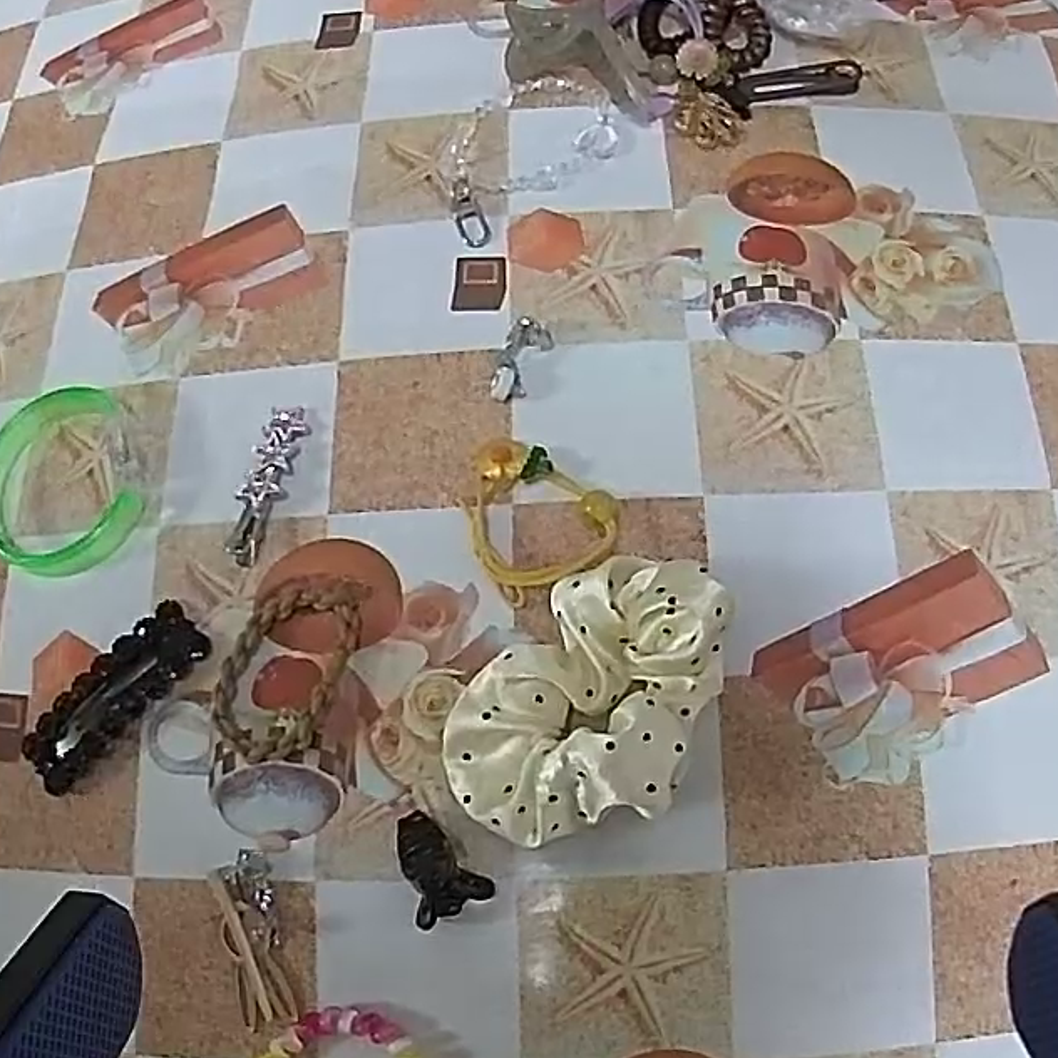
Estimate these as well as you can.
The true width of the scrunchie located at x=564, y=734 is 65 mm.
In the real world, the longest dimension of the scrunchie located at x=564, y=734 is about 95 mm.
